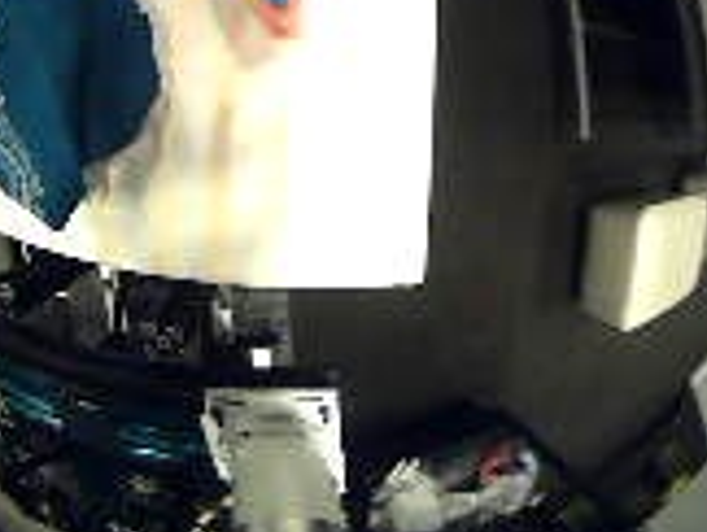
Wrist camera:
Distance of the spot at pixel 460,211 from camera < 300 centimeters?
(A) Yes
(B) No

(A)

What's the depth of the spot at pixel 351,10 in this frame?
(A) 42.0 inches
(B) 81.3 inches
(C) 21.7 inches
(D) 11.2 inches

(D)

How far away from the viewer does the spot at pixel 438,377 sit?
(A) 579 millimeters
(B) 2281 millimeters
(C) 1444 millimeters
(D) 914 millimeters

(C)

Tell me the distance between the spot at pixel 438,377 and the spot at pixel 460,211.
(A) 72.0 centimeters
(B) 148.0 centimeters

(A)

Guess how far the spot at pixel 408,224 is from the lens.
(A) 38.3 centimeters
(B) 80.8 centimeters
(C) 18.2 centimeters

(A)

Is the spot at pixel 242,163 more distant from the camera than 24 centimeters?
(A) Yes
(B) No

(A)

